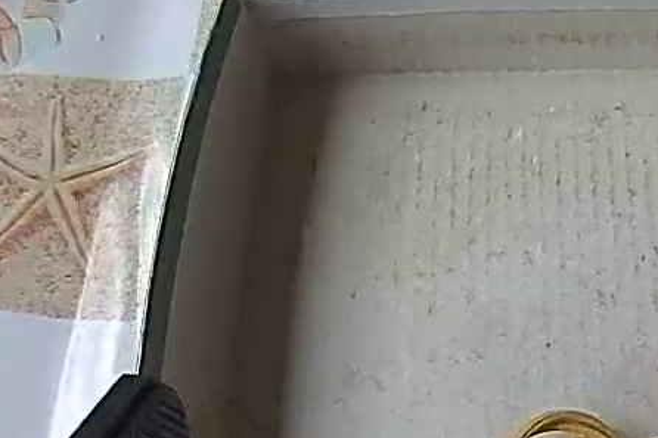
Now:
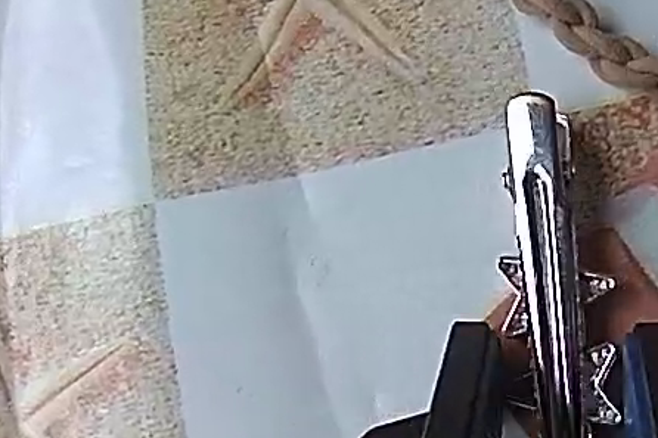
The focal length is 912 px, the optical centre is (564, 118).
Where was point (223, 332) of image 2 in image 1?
out of view
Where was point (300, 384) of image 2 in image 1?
out of view
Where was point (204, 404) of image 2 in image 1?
out of view
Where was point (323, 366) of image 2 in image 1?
out of view
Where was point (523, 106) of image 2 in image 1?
out of view
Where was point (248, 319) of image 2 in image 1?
out of view
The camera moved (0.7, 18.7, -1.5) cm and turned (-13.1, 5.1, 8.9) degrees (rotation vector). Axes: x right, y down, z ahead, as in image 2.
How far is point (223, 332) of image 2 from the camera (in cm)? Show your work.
Same point in image 1: out of view, so can't triangulate
Depth ≈ 12.8 cm
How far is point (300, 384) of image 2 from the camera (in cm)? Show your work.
Same point in image 1: out of view, so can't triangulate
Depth ≈ 12.6 cm
